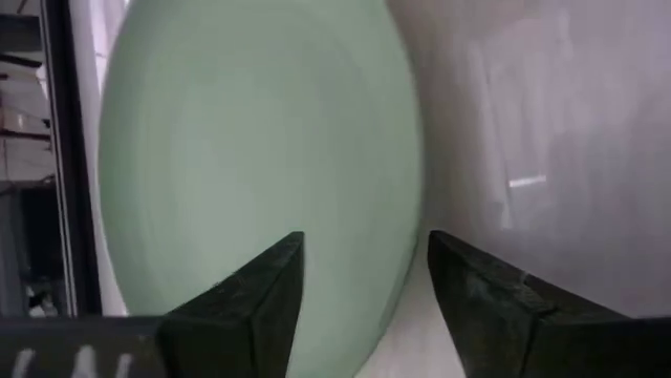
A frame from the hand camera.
The distance from the camera to the spot at pixel <466, 303> is 0.08 meters.
The range from the camera to the spot at pixel <547, 166> is 0.10 meters.
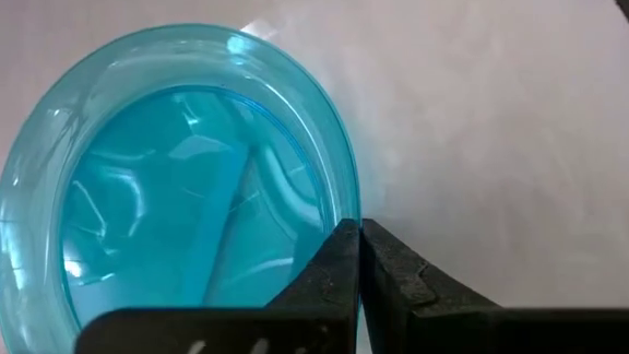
The distance from the camera to the spot at pixel <318, 82> is 0.13 meters.
The range from the camera to the spot at pixel <479, 0> is 0.12 meters.
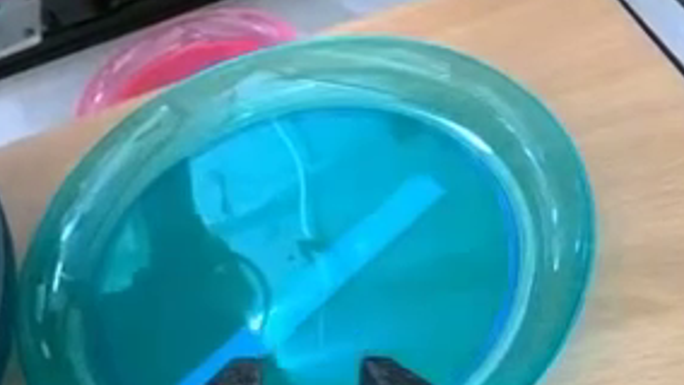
The distance from the camera to the spot at pixel <588, 186> is 0.20 meters.
The range from the camera to the spot at pixel <526, 184> is 0.21 meters.
